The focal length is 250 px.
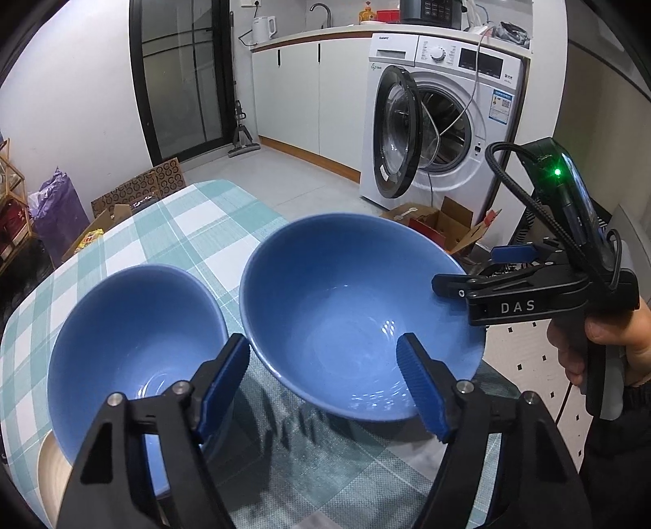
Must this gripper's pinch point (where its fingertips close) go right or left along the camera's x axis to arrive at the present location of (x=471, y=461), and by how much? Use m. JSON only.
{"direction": "right", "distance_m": 0.038}

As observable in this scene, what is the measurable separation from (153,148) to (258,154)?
0.833 meters

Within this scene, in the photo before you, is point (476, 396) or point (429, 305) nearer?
point (476, 396)

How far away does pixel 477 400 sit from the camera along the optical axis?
0.209 ft

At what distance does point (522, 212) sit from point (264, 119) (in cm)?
182.7

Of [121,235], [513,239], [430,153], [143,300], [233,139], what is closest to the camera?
[143,300]

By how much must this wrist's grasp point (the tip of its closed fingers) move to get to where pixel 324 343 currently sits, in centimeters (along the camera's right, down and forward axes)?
(0.1, 2.7, 7.8)

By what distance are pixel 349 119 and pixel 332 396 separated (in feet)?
4.325

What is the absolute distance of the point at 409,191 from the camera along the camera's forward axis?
995 mm

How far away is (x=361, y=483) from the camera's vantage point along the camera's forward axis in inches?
5.46

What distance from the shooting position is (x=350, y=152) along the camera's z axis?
1269 mm

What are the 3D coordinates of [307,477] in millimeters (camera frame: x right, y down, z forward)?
(-13, 159, 143)

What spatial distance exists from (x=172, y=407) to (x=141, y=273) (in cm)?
14.1

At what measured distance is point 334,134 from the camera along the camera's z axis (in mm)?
1271

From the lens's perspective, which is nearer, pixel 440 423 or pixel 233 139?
pixel 440 423

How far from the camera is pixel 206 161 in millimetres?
1689

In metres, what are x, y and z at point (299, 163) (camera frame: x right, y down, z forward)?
(-0.168, -0.728, 1.590)

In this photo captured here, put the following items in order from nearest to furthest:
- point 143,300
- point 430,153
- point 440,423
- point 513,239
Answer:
point 440,423, point 143,300, point 430,153, point 513,239

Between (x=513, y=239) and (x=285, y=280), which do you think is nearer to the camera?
(x=285, y=280)

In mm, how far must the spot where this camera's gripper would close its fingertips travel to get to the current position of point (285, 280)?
87

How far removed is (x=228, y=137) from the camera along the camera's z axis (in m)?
1.705

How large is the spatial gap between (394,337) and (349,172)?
4.313 feet

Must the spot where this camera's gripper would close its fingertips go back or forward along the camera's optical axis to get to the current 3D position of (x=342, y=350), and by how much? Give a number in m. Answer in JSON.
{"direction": "forward", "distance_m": 0.075}

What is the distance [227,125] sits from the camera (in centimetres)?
162.6

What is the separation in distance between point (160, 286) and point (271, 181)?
138.0cm

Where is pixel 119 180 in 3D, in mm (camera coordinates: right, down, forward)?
(-965, -428, 828)

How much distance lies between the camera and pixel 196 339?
0.173 m
